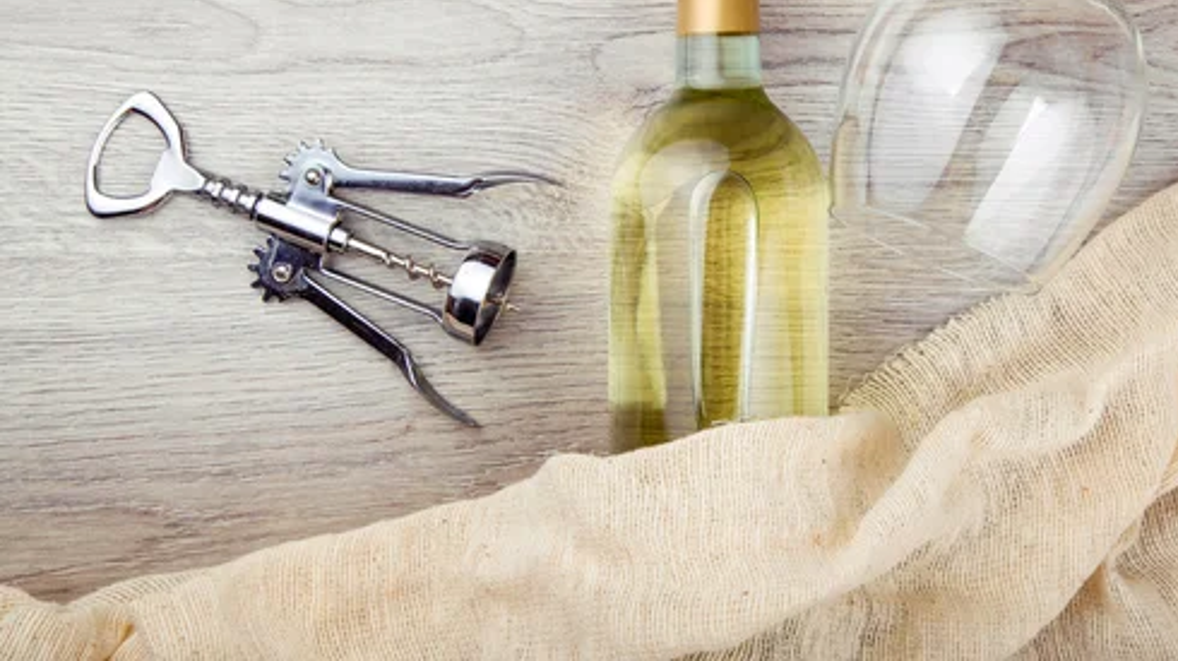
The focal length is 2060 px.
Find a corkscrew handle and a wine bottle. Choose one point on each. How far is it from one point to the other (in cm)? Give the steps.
Corkscrew handle: pixel (164, 171), depth ≈ 75.6 cm
Wine bottle: pixel (715, 205), depth ≈ 70.8 cm
Offset across the image ≈ 20.3 cm
Depth offset = 75.6 − 70.8 = 4.8 cm
Total distance = √(offset across the image² + depth offset²) = √(20.3² + 4.8²) = 20.9 cm
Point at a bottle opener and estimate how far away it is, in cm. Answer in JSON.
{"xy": [330, 236], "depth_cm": 74.1}
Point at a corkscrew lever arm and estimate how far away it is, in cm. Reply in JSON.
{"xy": [397, 183], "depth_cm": 75.2}
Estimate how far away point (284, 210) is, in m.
0.74
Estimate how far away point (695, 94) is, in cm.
70.7
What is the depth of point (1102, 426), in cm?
74.5
